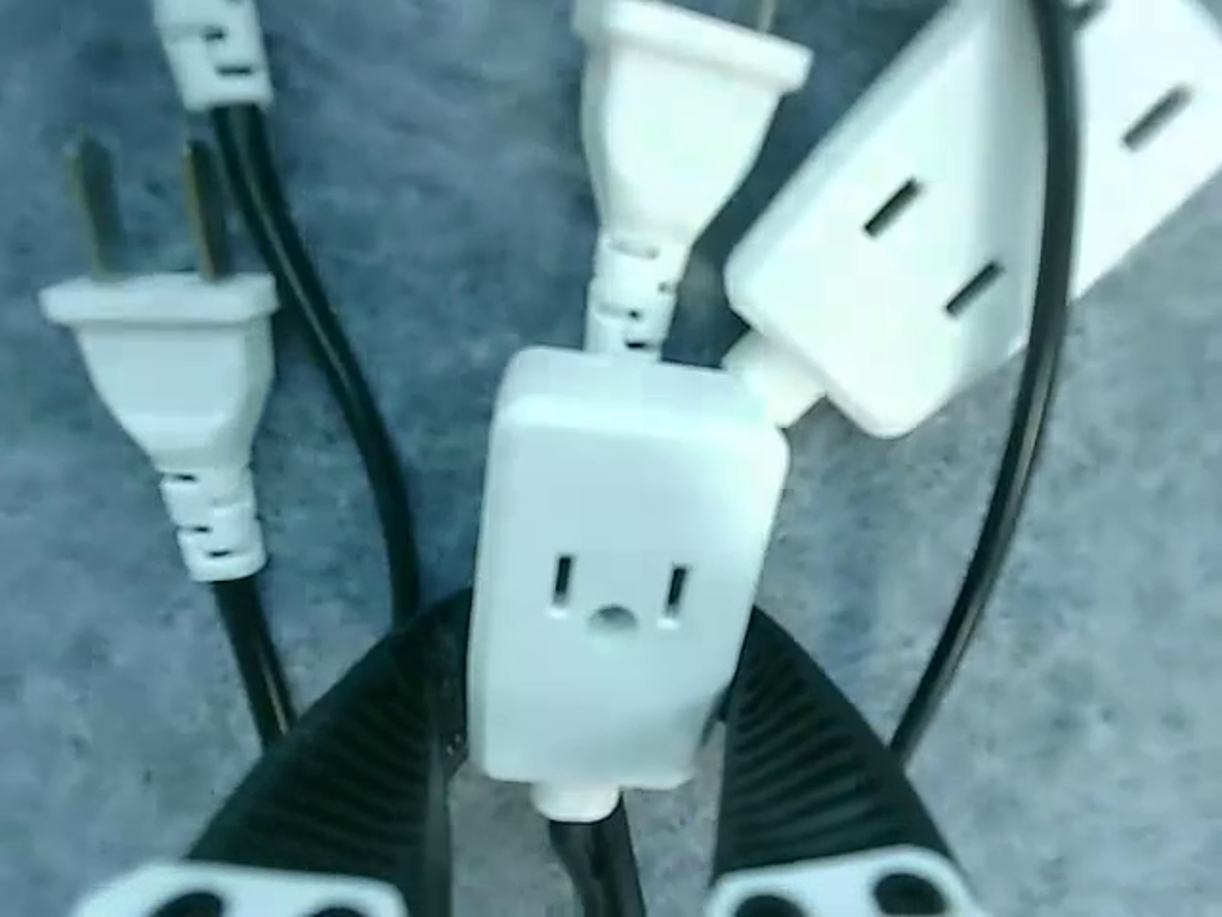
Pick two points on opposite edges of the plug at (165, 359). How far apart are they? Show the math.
Real size ~ 2.4 cm
Edge pixels: (98, 392), (275, 306)
Size in pixels = sqrt((275 - 98)**2 + (392 - 306)**2) = 197 px
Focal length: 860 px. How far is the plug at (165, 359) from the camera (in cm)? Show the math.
Distance = focal length * real size / size in pixels = 860 * 2.4 / 197 = 10.5 cm
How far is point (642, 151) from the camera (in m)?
0.089
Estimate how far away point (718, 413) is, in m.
0.090
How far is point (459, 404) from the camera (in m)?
0.112
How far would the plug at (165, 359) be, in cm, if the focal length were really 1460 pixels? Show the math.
Distance = focal length * real size / size in pixels = 1460 * 2.4 / 197 = 17.8 cm
